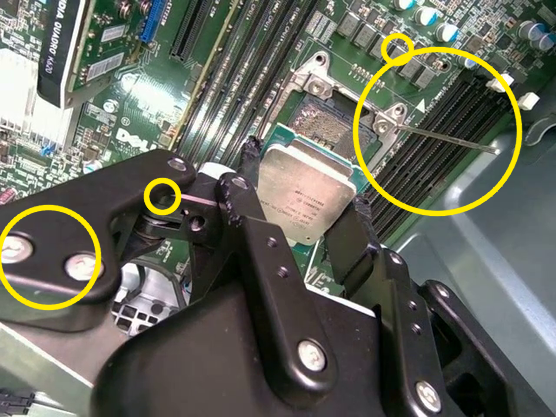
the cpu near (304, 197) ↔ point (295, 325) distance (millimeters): 89
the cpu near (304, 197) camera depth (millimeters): 152
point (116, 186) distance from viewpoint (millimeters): 85
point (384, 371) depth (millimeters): 77
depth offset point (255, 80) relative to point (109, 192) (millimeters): 111
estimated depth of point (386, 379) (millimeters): 74
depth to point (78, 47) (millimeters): 122
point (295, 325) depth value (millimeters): 68
